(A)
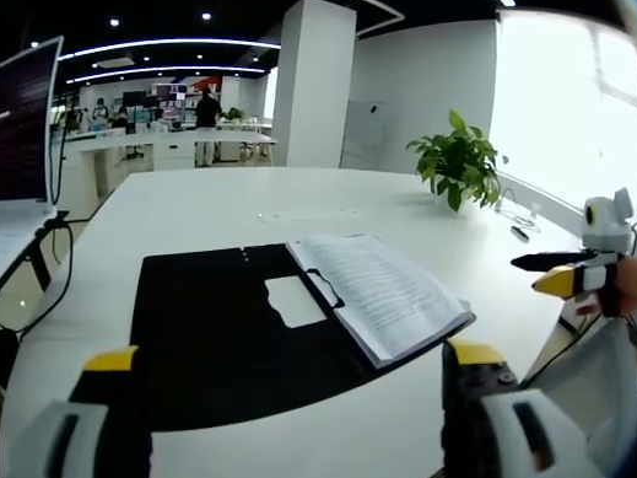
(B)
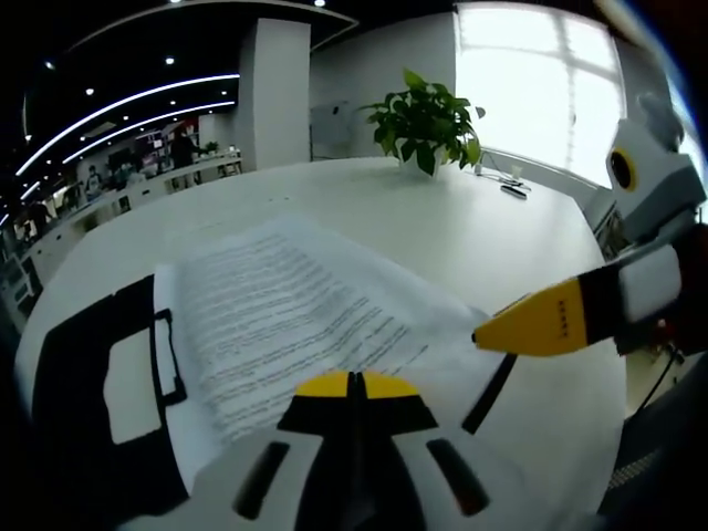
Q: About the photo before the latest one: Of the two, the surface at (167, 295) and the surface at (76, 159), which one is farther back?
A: the surface at (76, 159)
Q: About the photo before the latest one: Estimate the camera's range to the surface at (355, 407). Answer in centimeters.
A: 22.1 cm
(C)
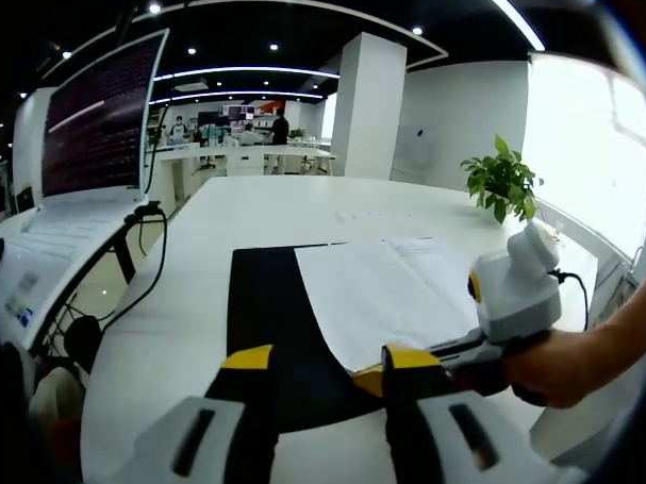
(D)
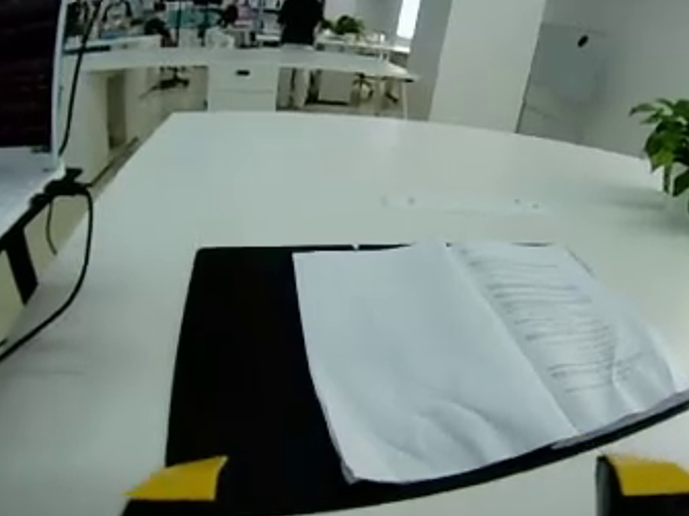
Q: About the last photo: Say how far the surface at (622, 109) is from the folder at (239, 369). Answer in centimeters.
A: 323.2 cm
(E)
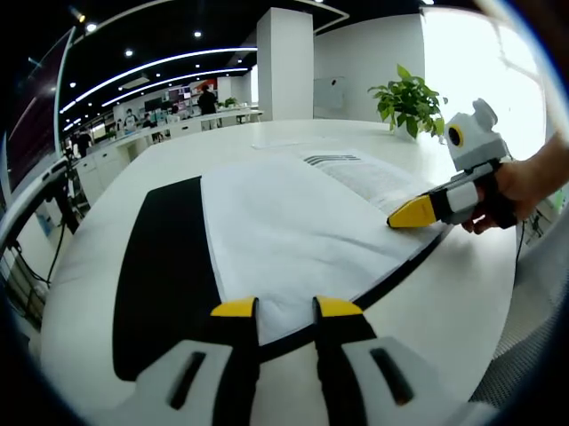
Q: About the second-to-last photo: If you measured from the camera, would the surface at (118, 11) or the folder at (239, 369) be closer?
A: the folder at (239, 369)
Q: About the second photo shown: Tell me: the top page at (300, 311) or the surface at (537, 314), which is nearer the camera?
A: the surface at (537, 314)
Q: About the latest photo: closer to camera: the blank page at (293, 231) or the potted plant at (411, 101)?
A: the blank page
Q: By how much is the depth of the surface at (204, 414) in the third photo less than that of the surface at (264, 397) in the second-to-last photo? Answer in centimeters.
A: 26.4 cm
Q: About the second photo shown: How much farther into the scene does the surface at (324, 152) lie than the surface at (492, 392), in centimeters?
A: 312.4 cm
